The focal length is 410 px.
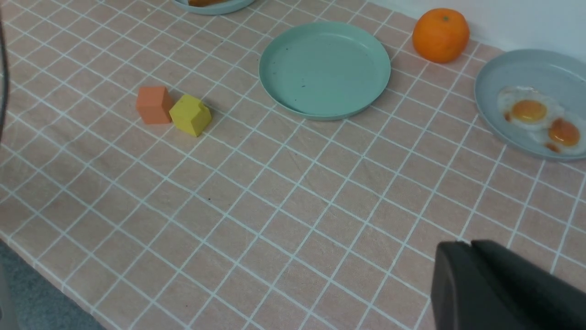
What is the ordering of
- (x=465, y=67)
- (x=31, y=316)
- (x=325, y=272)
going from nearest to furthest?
(x=325, y=272), (x=465, y=67), (x=31, y=316)

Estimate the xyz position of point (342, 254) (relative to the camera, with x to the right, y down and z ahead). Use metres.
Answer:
(0.044, 0.091, 0.459)

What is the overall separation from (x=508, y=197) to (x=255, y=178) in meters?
0.302

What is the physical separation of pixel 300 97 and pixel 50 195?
341mm

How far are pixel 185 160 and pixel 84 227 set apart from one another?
0.139m

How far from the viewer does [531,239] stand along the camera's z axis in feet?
1.514

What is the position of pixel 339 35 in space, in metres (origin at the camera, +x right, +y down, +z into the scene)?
(0.058, -0.211, 0.641)

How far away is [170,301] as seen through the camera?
0.438 m

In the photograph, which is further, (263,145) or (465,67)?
(465,67)

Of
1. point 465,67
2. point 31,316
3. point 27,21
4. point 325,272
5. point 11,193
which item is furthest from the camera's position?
point 31,316

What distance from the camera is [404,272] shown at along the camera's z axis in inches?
17.59

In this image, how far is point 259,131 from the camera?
1.823 ft

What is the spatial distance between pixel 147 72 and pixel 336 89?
284mm

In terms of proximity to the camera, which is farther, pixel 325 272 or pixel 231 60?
pixel 231 60

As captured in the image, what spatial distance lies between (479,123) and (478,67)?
0.346 ft

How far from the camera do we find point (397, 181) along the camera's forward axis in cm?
50.7

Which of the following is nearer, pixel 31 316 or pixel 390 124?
pixel 390 124

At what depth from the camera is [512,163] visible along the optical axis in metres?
0.514

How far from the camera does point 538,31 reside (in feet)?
1.903

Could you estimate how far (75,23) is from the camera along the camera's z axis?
2.257 feet

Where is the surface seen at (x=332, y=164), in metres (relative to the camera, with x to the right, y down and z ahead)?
(0.039, -0.010, 0.523)

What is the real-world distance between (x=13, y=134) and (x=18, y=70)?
129mm

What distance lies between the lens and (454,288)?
0.090 metres
